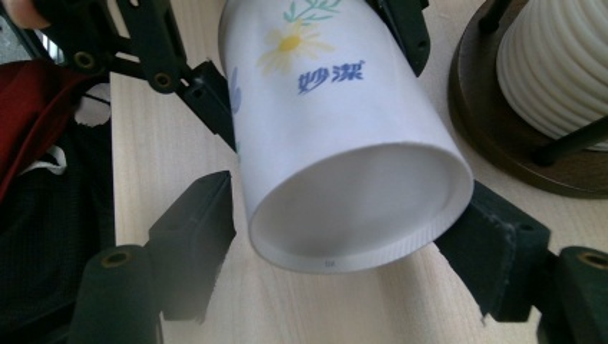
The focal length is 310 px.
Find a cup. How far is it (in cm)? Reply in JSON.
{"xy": [337, 142], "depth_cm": 5.0}
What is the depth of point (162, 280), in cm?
7.7
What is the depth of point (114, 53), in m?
0.08
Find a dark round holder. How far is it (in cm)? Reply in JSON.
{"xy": [488, 136], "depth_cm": 13.0}
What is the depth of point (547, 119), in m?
0.12
